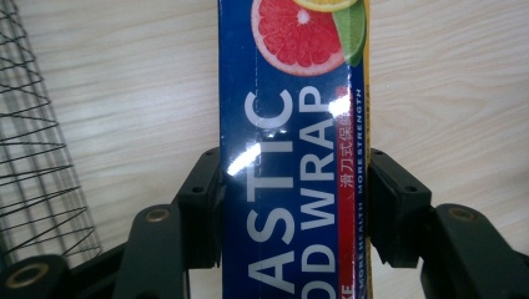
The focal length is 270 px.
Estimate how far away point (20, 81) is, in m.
0.19
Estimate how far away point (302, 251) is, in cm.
8.3
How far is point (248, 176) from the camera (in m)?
0.09
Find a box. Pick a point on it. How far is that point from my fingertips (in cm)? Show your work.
Where the fingertips would meet: at (287, 167), depth: about 11.4 cm
Box: at (295, 74), depth: about 8.3 cm
Ahead = object depth - fingertip depth = 8.3 - 11.4 = -3.1 cm
Right of the fingertips: about 0.0 cm
Down from the fingertips: about -3.1 cm
Straight-line distance = sqrt(ahead^2 + right^2 + down^2) = sqrt((-3.1)^2 + 0.0^2 + (-3.1)^2) = 4.4 cm
